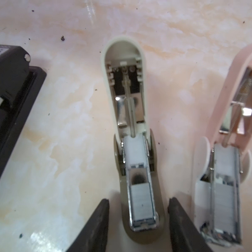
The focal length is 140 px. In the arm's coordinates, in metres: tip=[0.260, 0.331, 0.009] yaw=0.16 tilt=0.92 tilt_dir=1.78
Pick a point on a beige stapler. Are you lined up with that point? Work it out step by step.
Beige stapler: at (134, 140)
Where the gripper would land if lowered straight down: (136, 206)
Offset right in the picture: about 0.000 m
Offset up in the picture: about 0.037 m
Picture right, in the arm's axes = (cos(yaw), sin(yaw)) = (cos(0.16), sin(0.16)) = (0.987, 0.159)
Picture up, in the arm's axes = (-sin(yaw), cos(yaw)) = (-0.159, 0.987)
Move = offset right * picture right + offset up * picture up = 0.000 * (0.987, 0.159) + 0.037 * (-0.159, 0.987) = (-0.006, 0.037) m
Target = tip + move = (0.260, 0.331) + (-0.006, 0.037) = (0.254, 0.368) m
Length of the move = sqrt((-0.006)^2 + 0.037^2) = 0.037 m
Lined up (within 0.02 m)? 0.037 >= 0.02, so no
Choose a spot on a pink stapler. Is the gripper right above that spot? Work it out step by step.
Pink stapler: at (243, 122)
Where the gripper would land if lowered straight down: (136, 206)
Offset right in the picture: about 0.064 m
Offset up in the picture: about 0.041 m
Picture right, in the arm's axes = (cos(yaw), sin(yaw)) = (cos(0.16), sin(0.16)) = (0.987, 0.159)
Picture up, in the arm's axes = (-sin(yaw), cos(yaw)) = (-0.159, 0.987)
Move = offset right * picture right + offset up * picture up = 0.064 * (0.987, 0.159) + 0.041 * (-0.159, 0.987) = (0.057, 0.051) m
Target = tip + move = (0.260, 0.331) + (0.057, 0.051) = (0.317, 0.382) m
Length of the move = sqrt(0.057^2 + 0.051^2) = 0.076 m
Lined up (within 0.02 m)? 0.076 >= 0.02, so no
